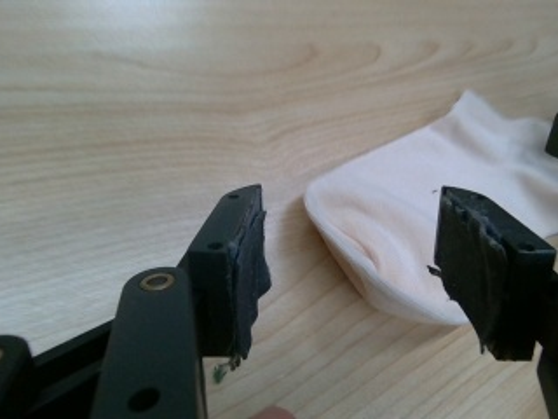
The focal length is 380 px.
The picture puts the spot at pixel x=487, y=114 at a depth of 21.2 cm.
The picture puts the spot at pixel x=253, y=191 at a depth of 9.9 cm.
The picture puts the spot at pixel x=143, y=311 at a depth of 6.3 cm.
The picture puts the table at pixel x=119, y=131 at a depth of 13.6 cm.
